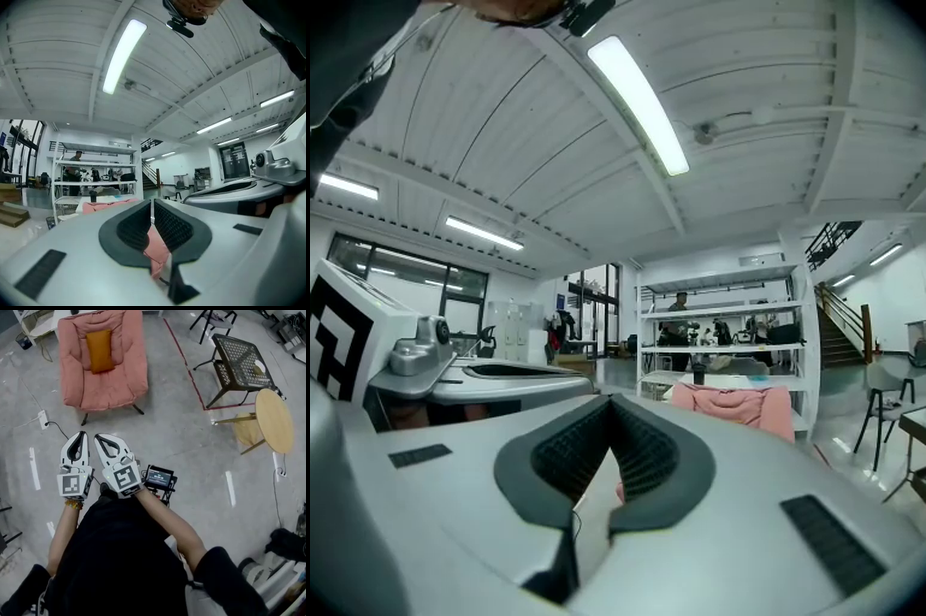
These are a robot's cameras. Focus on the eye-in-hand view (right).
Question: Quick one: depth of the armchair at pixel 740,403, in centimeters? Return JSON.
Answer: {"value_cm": 80.8}

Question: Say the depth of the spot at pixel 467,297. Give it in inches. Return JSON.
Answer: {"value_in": 137.4}

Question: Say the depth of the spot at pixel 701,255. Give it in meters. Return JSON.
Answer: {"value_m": 5.785}

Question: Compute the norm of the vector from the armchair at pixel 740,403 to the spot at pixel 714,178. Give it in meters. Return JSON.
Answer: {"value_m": 2.293}

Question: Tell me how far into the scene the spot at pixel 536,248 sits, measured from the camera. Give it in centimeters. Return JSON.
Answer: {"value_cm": 349.9}

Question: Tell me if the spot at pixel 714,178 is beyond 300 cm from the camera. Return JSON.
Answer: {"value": false}

